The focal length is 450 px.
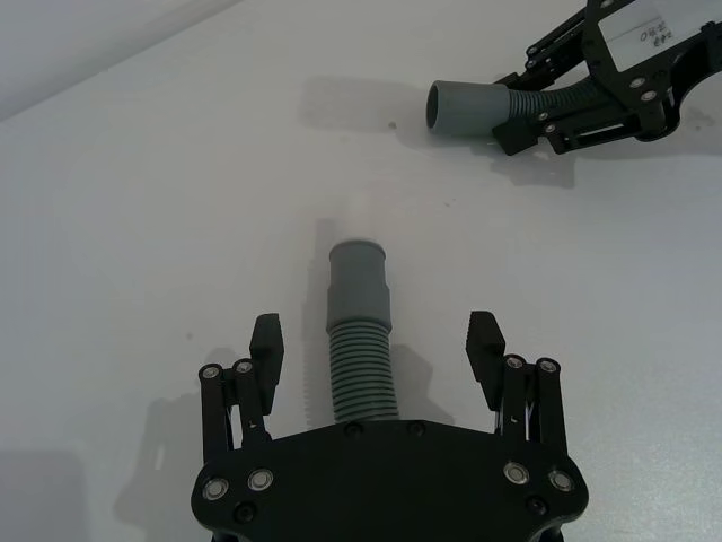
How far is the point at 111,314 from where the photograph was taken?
0.22 m

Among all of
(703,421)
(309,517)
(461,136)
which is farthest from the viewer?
(461,136)

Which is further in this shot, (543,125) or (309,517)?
(543,125)

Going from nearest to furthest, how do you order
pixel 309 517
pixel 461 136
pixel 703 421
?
pixel 309 517 < pixel 703 421 < pixel 461 136

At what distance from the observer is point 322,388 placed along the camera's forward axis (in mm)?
202

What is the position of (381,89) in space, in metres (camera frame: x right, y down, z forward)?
(0.015, -0.124, 0.300)

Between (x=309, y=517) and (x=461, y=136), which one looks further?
(x=461, y=136)

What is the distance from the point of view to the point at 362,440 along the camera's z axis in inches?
4.17

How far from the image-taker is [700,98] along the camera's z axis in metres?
0.28

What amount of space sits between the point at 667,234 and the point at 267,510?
24.0 cm

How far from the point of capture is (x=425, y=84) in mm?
301

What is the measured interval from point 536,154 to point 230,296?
0.641 feet

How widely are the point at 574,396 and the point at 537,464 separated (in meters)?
0.11

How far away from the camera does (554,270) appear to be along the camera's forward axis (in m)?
0.23

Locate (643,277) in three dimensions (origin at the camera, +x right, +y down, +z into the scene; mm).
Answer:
(143, 2, 222)

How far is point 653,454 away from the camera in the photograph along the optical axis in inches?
7.20

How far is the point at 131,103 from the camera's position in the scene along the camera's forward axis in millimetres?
297

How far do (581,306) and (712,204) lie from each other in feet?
0.33

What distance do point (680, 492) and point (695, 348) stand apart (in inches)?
2.56

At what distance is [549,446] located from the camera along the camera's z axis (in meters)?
0.12

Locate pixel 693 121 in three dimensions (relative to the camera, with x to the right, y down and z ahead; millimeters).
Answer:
(206, -93, 271)

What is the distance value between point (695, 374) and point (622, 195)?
0.10 metres

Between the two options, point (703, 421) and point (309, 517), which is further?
point (703, 421)
